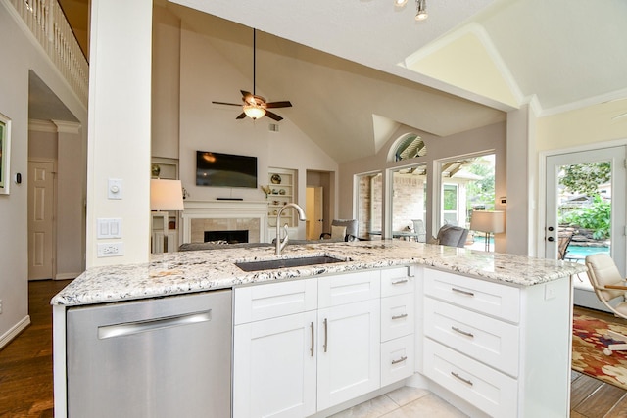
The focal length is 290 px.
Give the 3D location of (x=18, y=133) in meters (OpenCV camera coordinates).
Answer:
(-2.85, -0.73, 2.76)

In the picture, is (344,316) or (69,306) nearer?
(69,306)

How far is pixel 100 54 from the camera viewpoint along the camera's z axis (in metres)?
1.55

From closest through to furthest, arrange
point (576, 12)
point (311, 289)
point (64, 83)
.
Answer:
point (311, 289) < point (576, 12) < point (64, 83)

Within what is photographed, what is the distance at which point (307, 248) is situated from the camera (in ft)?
7.73

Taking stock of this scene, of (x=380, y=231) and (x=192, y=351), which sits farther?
(x=380, y=231)

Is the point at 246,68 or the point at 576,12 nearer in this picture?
the point at 576,12

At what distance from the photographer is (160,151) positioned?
235 inches

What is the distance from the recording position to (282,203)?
7484mm

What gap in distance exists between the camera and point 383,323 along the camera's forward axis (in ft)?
5.84

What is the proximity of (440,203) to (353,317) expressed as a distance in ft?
13.7

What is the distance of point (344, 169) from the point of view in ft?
25.2

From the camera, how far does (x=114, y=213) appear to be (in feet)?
5.18

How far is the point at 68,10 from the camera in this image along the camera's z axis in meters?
6.19

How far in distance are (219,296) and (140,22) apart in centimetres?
160

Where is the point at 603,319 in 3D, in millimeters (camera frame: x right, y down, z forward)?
(3244, 1236, 3193)

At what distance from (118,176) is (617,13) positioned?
4.43 m

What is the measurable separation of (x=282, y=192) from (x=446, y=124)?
4.18 meters

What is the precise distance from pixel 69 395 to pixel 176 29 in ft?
23.3

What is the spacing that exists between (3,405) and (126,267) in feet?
4.29

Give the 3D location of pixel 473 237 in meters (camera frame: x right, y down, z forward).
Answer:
(2.77, 0.49, 4.95)

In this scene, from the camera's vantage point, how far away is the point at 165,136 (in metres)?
6.02

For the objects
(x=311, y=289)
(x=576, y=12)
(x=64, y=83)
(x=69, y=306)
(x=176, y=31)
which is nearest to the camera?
(x=69, y=306)
